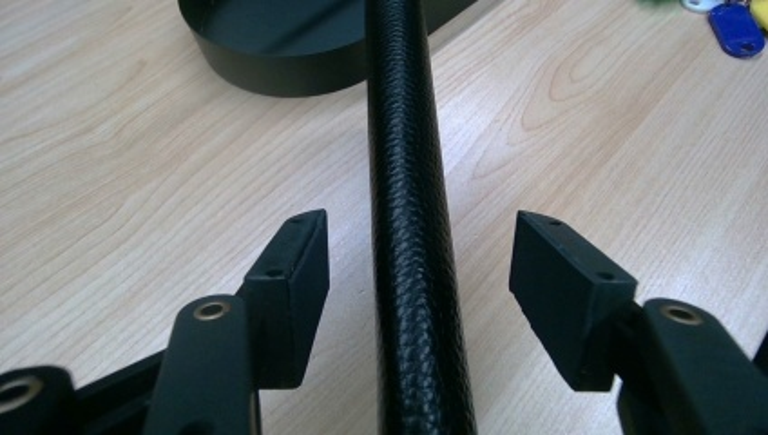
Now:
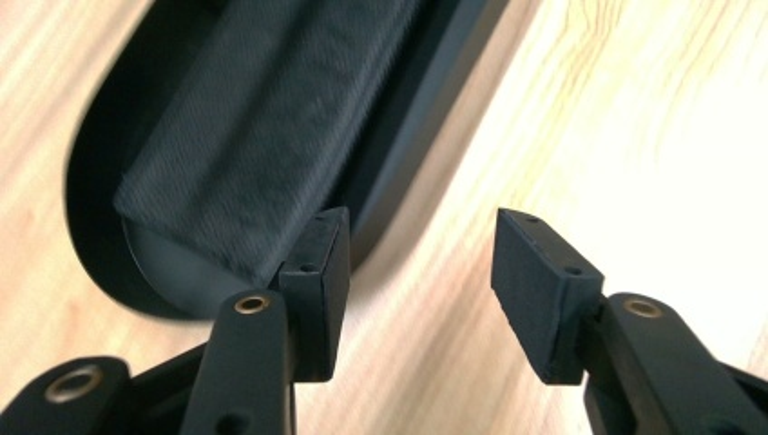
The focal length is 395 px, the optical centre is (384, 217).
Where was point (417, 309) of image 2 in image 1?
hidden
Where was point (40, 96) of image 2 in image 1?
out of view
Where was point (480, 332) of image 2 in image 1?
hidden
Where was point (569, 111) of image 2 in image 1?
[513, 42]
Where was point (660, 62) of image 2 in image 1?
[572, 33]
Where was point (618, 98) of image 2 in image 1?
[543, 43]
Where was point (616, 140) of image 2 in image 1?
[535, 61]
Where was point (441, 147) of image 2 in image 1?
[429, 40]
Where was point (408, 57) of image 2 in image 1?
out of view
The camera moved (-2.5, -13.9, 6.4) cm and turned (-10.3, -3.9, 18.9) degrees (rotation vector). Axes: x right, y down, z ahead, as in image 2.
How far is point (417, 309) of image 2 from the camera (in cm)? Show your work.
Same point in image 1: hidden, so can't triangulate
Estimated depth ≈ 15.6 cm
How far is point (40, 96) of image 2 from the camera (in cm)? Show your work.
Same point in image 1: out of view, so can't triangulate
Estimated depth ≈ 24.3 cm
